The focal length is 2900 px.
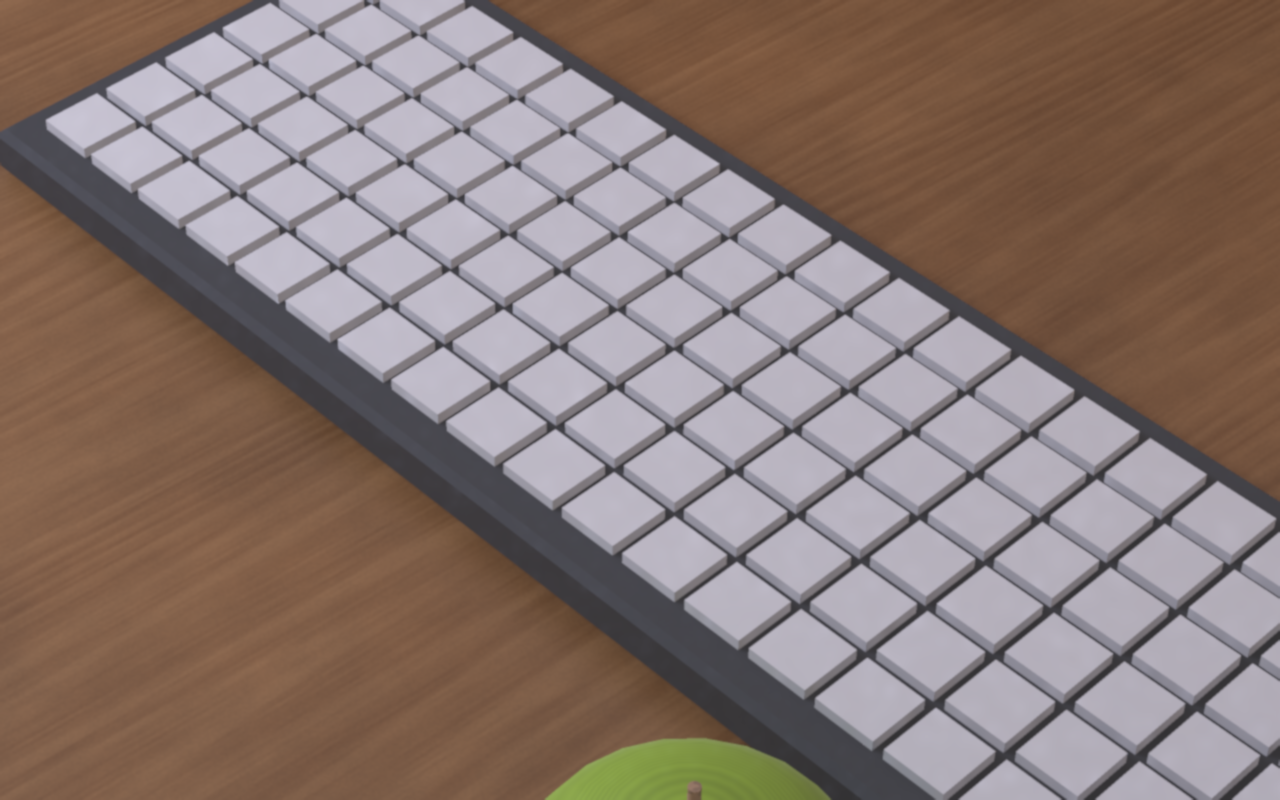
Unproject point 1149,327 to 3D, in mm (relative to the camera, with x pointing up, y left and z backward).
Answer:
(18, -124, -708)

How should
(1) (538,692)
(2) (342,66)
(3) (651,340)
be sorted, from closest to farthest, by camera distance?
1. (1) (538,692)
2. (3) (651,340)
3. (2) (342,66)

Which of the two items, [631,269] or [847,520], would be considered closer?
[847,520]

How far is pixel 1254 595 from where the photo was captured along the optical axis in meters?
0.62

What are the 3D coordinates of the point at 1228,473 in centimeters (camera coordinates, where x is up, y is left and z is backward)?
(-1.7, -13.2, -65.1)

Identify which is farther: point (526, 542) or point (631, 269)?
point (631, 269)

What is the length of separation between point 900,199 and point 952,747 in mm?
196

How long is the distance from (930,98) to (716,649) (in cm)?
21.8

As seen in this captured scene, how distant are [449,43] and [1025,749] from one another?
269mm

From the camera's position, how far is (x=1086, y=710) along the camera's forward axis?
59.7 cm

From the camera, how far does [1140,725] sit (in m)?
0.59

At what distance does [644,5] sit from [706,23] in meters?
0.02

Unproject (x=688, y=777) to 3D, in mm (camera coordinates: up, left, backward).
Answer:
(-68, -9, -519)

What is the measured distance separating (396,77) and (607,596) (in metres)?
0.19

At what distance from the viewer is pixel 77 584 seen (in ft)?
2.10

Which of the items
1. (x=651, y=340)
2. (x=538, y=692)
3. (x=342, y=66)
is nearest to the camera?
(x=538, y=692)

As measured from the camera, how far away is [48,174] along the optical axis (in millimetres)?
725

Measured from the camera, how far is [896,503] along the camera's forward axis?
0.64 meters

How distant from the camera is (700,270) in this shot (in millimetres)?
695

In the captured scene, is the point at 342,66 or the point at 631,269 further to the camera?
the point at 342,66

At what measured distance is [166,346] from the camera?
698 millimetres

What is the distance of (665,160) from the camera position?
725 mm

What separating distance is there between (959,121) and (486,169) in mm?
131
